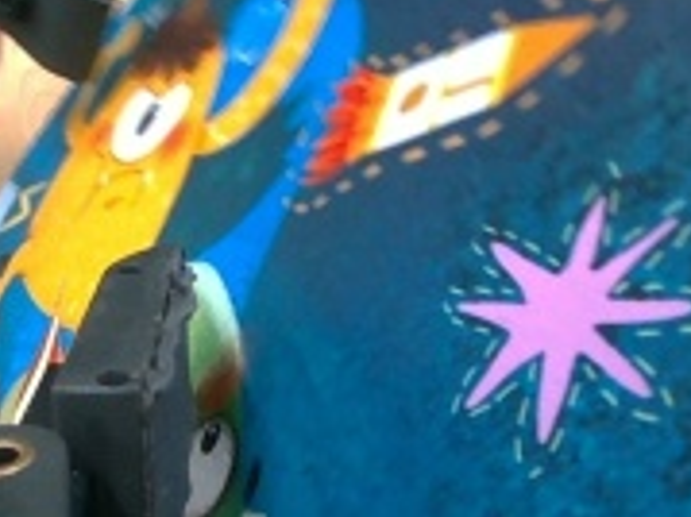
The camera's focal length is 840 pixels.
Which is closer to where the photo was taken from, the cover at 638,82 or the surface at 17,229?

The cover at 638,82

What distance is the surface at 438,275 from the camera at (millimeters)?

85 mm

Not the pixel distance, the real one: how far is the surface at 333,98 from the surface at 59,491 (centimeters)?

6.9 cm

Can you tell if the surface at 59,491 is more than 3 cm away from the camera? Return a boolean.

True

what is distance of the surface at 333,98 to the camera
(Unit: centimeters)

11.5 cm

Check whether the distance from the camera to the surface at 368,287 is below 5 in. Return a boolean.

True

